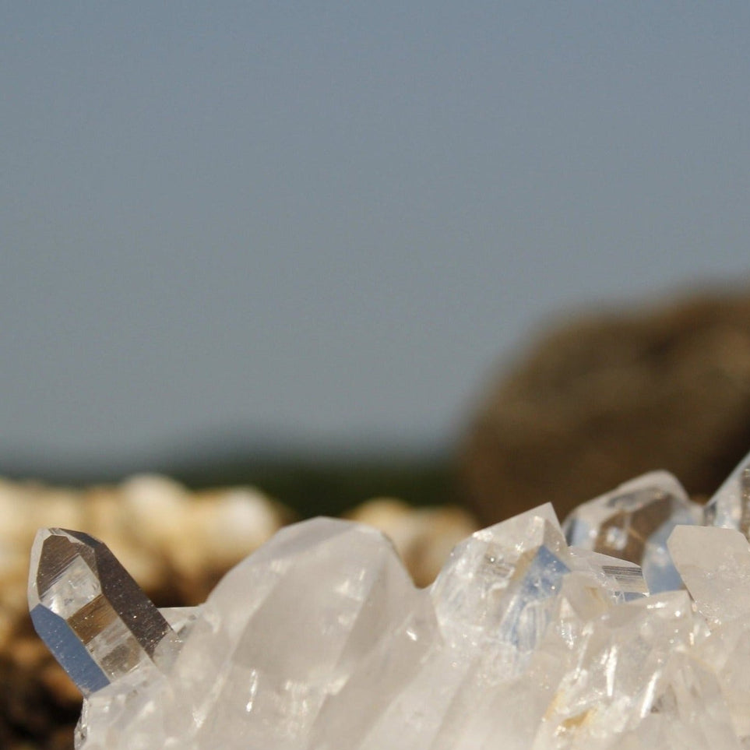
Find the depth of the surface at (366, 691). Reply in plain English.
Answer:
Estimated at 15.6 cm.
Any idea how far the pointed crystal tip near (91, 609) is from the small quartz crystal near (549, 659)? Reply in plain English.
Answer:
Roughly 4.5 cm.
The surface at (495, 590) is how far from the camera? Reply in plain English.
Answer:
Estimated at 16.4 cm.
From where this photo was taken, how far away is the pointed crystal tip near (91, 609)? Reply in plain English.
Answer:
Close to 16.5 cm.
